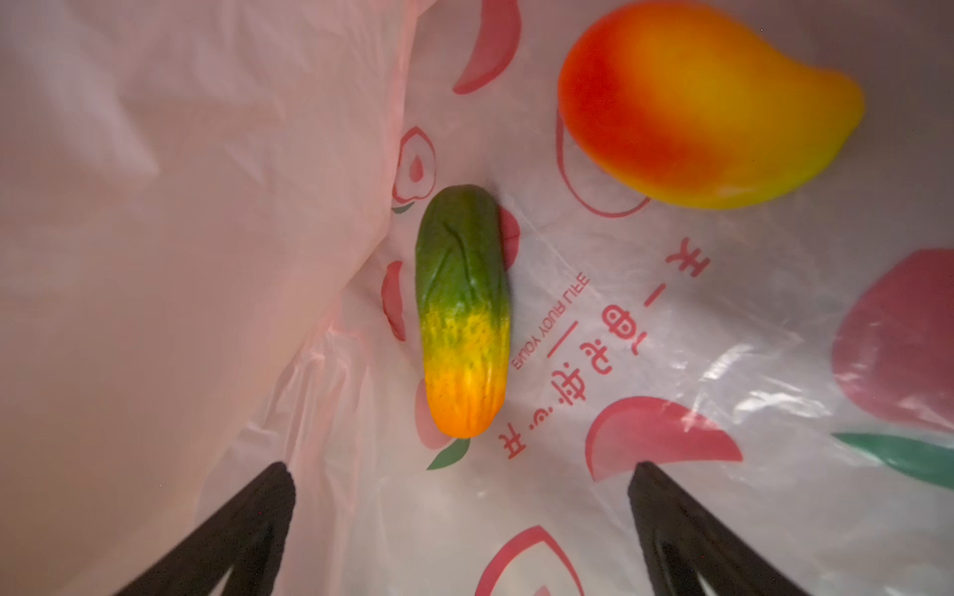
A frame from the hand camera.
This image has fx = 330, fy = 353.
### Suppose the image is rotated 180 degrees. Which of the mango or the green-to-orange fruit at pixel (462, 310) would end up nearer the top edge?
the green-to-orange fruit

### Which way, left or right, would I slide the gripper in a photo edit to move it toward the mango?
right

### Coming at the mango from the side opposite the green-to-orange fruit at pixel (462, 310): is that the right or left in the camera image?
right

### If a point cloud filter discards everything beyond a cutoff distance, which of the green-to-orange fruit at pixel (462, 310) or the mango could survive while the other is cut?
the mango

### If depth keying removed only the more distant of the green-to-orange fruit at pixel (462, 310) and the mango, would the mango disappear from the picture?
no

